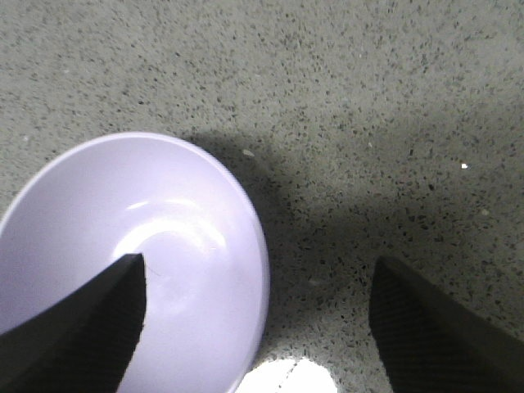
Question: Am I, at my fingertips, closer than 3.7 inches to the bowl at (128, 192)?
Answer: no

